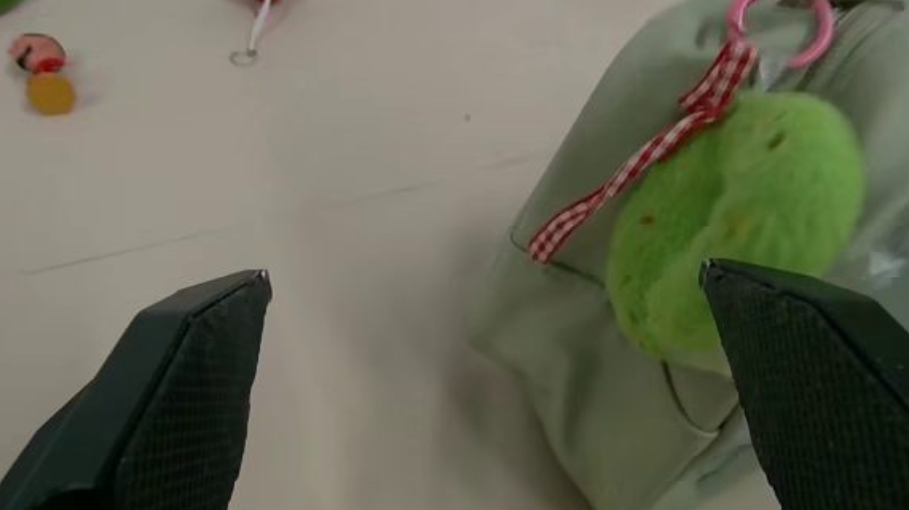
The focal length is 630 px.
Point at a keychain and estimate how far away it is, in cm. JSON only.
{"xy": [732, 230], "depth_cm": 12.9}
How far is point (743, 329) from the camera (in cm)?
9.2
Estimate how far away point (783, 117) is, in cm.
12.8
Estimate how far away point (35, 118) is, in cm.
32.6
